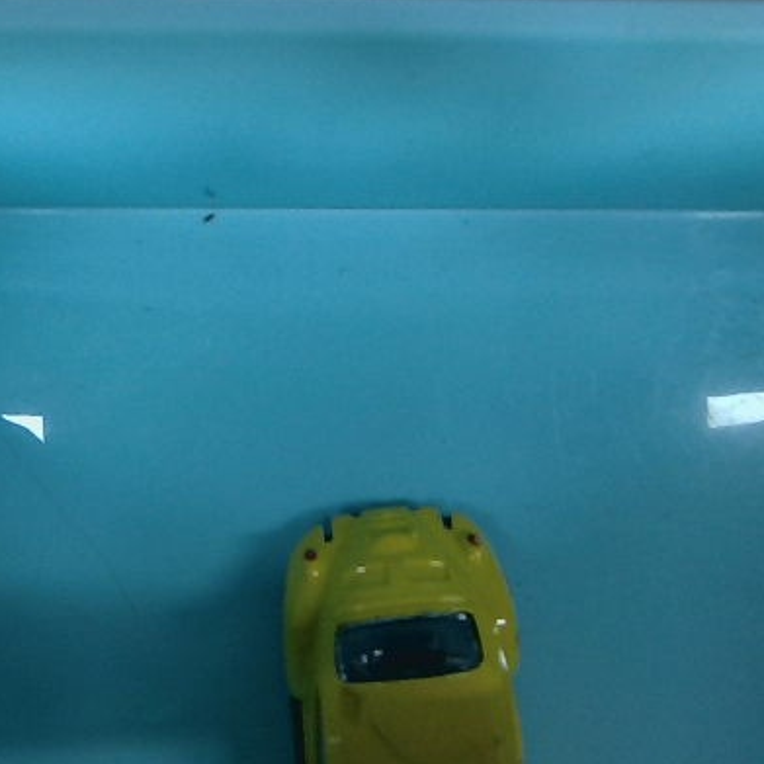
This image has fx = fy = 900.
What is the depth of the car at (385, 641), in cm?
17.2
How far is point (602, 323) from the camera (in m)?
0.200
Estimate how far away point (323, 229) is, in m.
0.199
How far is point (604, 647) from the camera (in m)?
0.197
